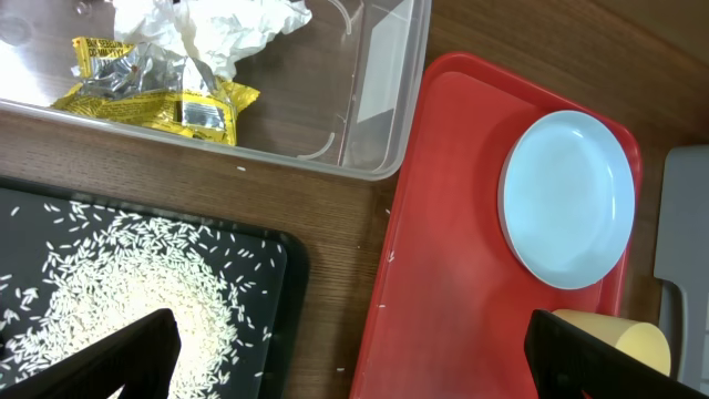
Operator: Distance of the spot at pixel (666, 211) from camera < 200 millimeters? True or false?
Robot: false
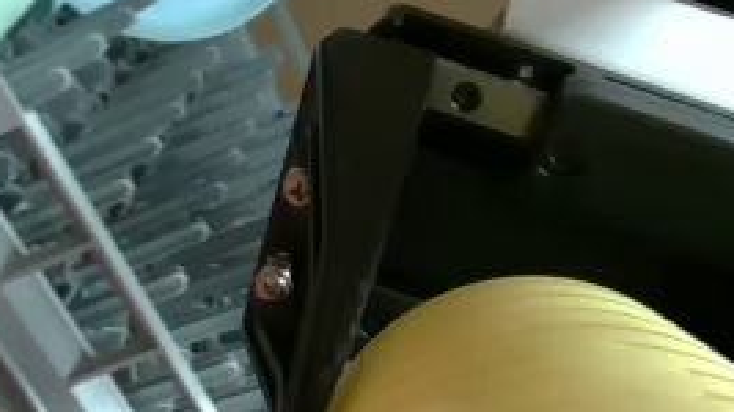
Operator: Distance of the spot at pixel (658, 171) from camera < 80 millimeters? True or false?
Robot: false
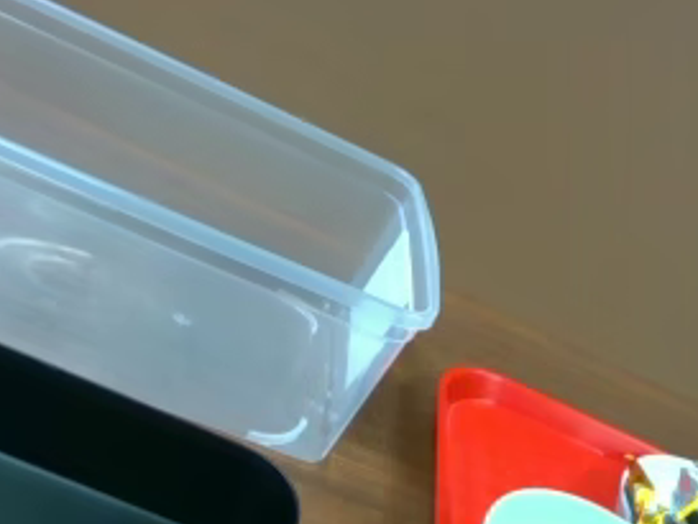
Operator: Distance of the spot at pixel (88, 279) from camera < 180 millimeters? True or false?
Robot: false
